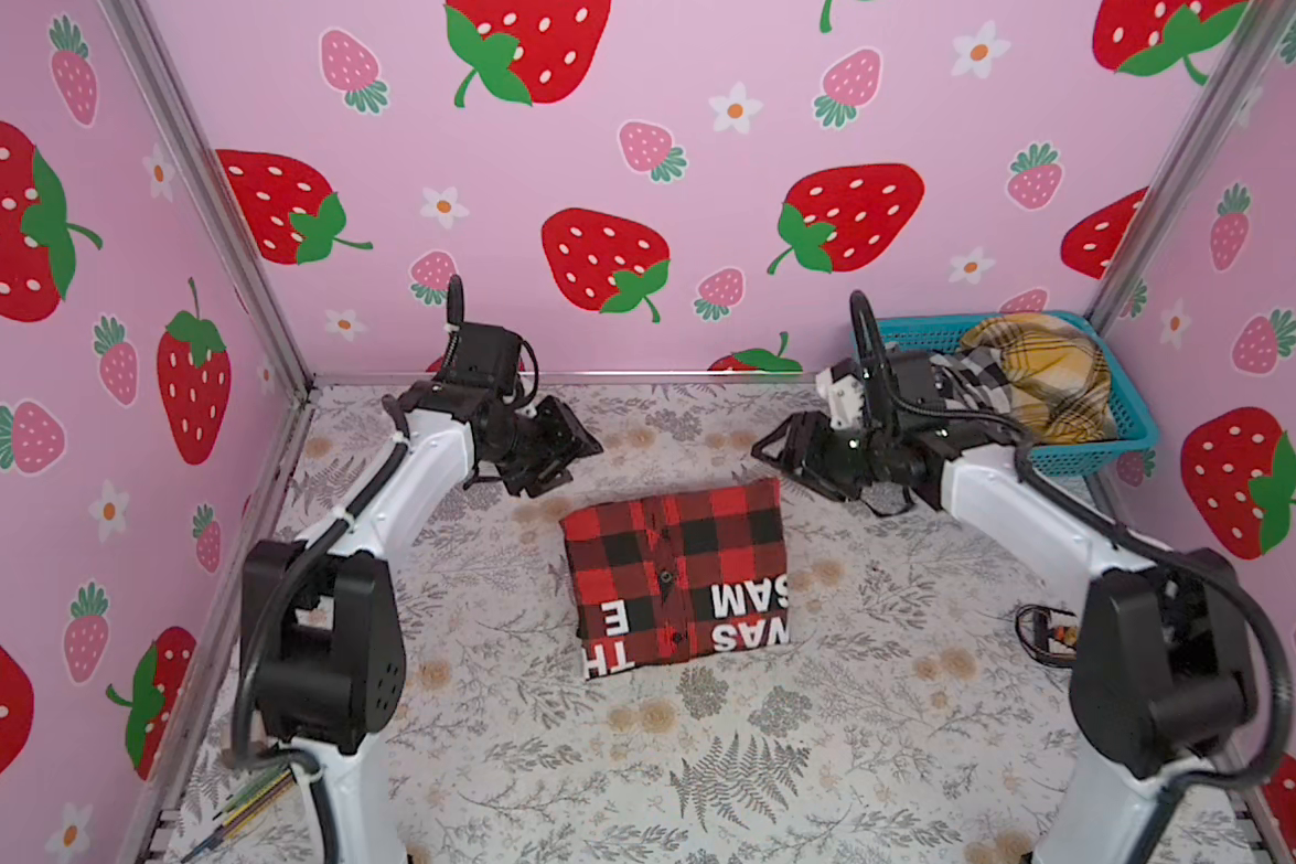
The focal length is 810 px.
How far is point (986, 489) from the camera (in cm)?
63.2
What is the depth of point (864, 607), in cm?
99.1
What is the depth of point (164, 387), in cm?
93.2
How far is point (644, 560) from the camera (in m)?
0.905
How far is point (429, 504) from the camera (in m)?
0.629
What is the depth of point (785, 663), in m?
0.941
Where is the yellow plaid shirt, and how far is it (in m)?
(1054, 372), 1.096 m
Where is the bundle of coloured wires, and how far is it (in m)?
(248, 812), 0.828 m
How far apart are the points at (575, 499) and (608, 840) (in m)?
0.438
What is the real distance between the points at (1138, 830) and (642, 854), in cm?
44.8
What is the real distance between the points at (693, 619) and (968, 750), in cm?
33.1
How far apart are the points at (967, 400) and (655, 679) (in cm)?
55.4
